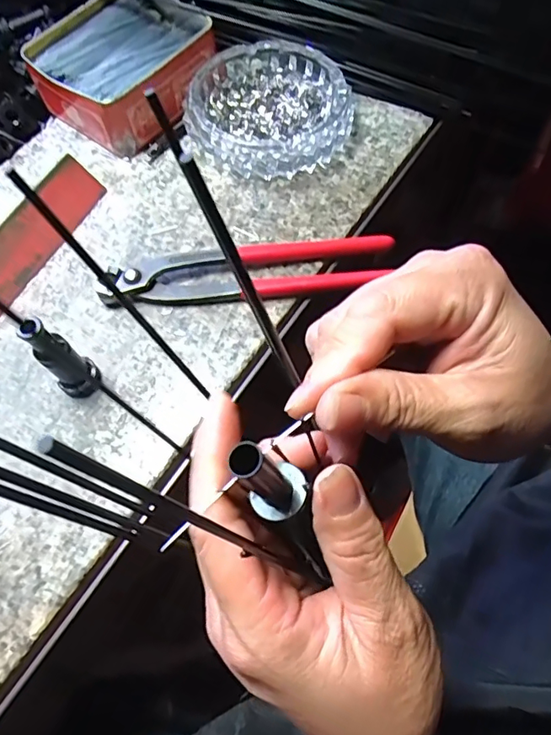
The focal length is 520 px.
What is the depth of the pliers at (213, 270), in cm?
34.8
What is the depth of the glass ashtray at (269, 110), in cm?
39.3
